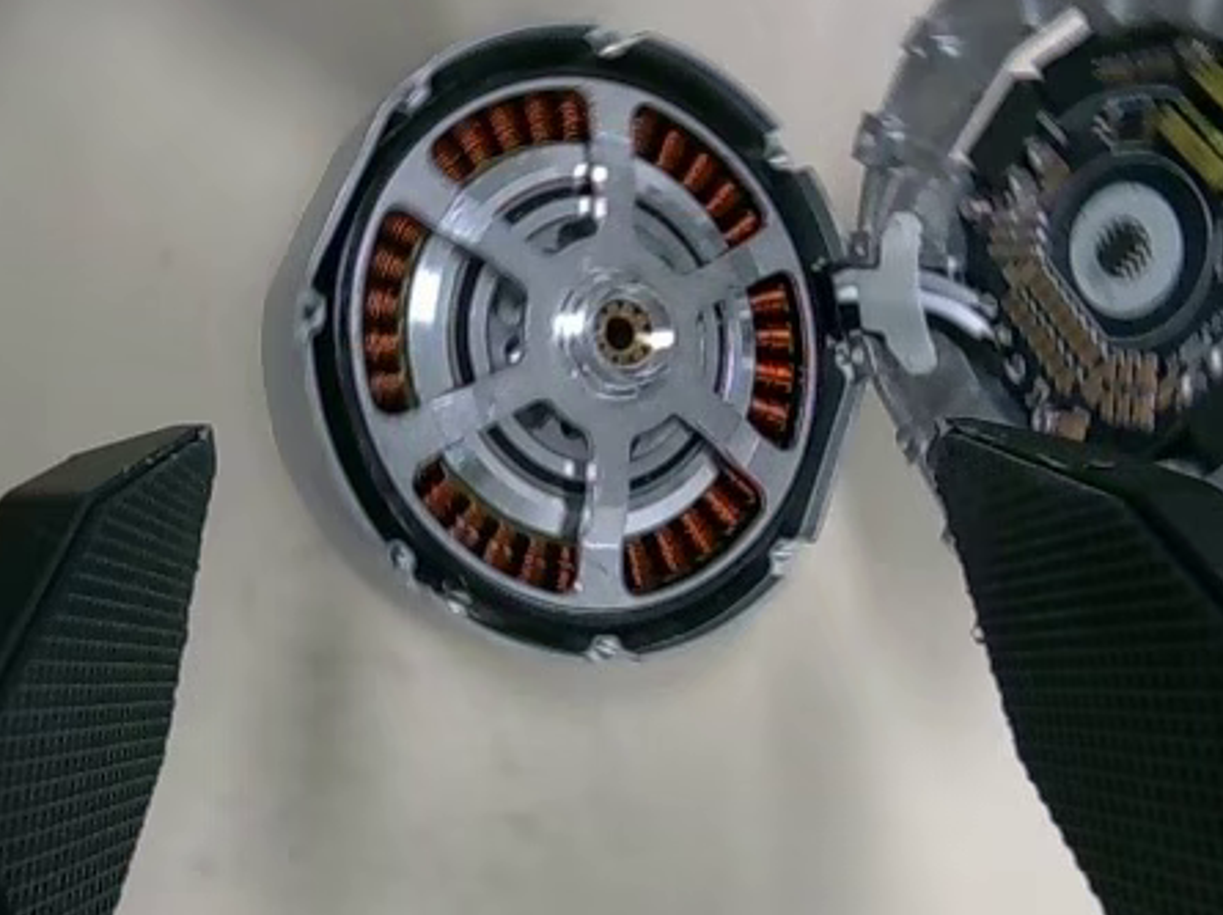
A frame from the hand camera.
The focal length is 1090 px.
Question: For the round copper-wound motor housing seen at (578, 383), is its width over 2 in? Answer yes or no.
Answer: Yes.

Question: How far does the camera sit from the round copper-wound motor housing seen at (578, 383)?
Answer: Roughly 6.5 in.

